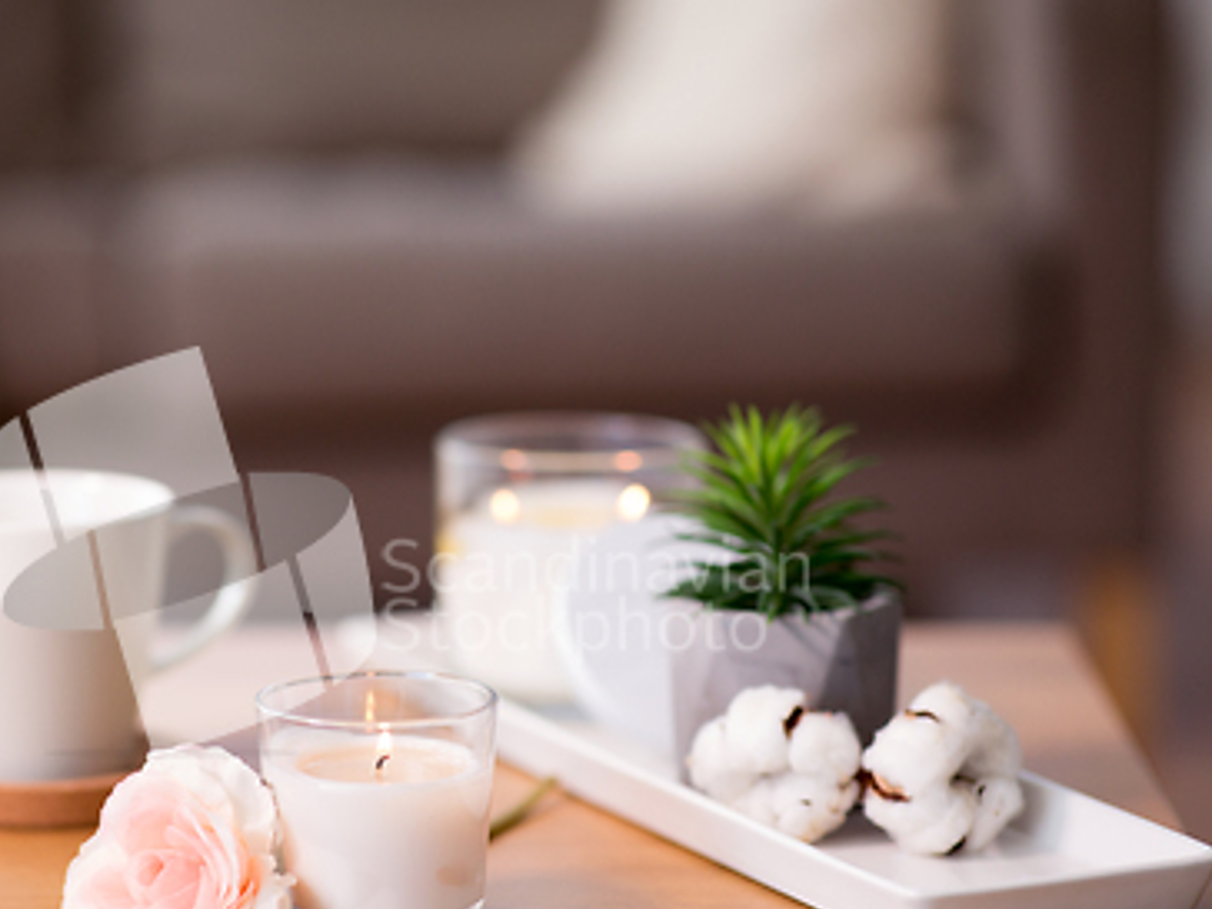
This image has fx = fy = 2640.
Can u tell how long the white ceramic planter is
In centimeters, please. No need to be exact. Format: JSON
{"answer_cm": 10}
nearer the camera? the glass candle holder @ 537,527 or the white ceramic planter
Format: JSON
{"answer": "white ceramic planter"}
Looking at this photo, what's the depth of the pink rose (centimeters)? No need to be exact. Format: JSON
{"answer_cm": 70}
Can you estimate how long the glass candle holder @ 537,527 is (centimeters)? No need to be exact. Format: JSON
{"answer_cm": 10}
